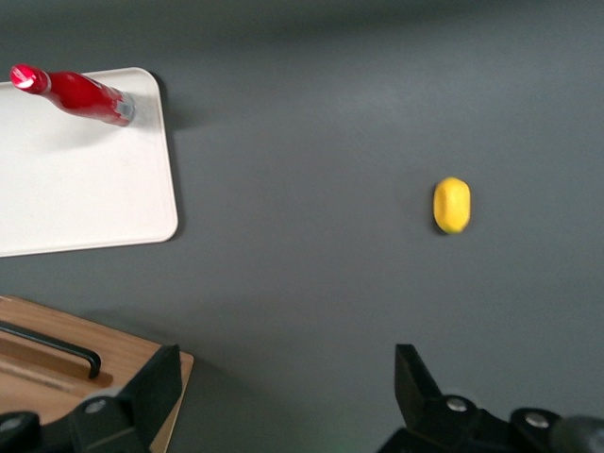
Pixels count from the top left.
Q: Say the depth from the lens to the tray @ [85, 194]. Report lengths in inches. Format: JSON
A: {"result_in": 22.4}
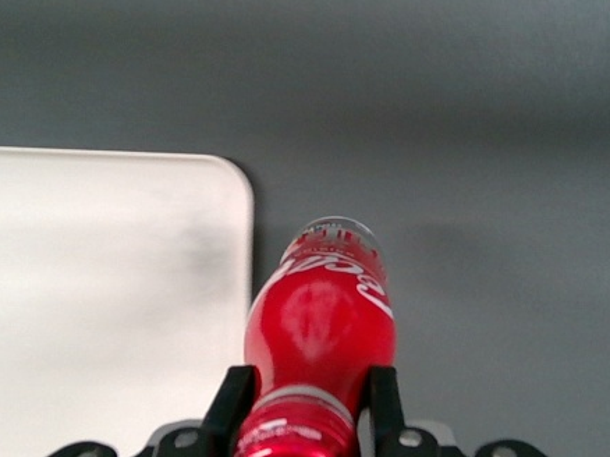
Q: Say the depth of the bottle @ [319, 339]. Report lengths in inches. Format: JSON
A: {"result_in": 5.9}
